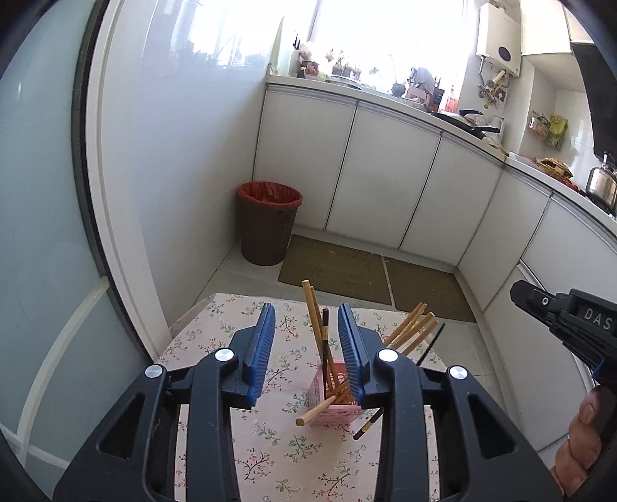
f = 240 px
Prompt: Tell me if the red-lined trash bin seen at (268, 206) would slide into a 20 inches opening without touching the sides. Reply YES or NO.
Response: YES

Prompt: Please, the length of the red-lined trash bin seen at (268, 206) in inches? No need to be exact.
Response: 14

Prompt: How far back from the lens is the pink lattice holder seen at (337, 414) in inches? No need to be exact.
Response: 11

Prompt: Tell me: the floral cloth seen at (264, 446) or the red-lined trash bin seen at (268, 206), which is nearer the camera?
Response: floral cloth

